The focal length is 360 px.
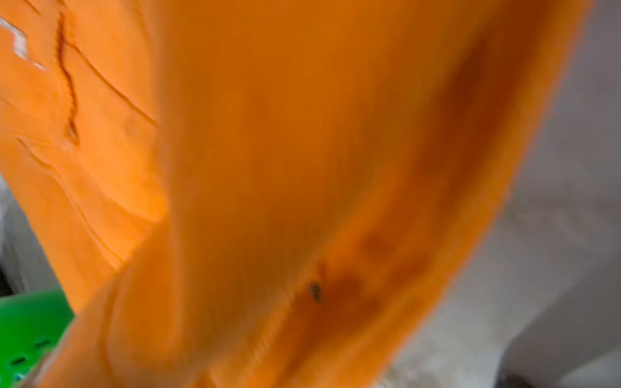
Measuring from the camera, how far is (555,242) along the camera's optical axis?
0.079 m

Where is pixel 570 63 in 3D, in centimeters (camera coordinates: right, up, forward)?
(5.3, 2.5, 7.0)

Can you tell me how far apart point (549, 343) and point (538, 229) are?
0.027m

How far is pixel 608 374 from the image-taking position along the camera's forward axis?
0.257ft

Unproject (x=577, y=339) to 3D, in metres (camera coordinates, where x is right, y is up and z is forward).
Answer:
(0.062, -0.032, 0.081)

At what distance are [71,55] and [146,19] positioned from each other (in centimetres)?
5.9

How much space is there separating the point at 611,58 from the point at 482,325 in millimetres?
65

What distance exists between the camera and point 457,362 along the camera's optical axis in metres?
0.102

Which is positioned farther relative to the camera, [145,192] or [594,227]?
[145,192]

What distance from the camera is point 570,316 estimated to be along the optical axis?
0.265 ft

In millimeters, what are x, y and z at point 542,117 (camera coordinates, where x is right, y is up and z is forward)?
(51, 16, 76)

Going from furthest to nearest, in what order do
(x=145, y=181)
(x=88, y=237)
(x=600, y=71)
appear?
1. (x=88, y=237)
2. (x=145, y=181)
3. (x=600, y=71)

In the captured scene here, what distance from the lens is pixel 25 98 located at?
154 mm

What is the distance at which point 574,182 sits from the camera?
7.5 cm

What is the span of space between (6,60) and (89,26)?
0.062m

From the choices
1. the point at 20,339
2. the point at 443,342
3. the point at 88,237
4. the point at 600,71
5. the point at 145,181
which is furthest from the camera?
the point at 20,339

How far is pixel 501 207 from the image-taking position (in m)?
0.085

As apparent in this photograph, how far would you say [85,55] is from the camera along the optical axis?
0.410 feet

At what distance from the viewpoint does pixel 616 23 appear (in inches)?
2.55

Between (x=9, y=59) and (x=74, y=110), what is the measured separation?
3.9 cm

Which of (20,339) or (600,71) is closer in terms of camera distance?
(600,71)

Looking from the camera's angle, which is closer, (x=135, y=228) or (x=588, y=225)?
(x=588, y=225)

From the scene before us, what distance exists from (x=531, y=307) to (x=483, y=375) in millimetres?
25
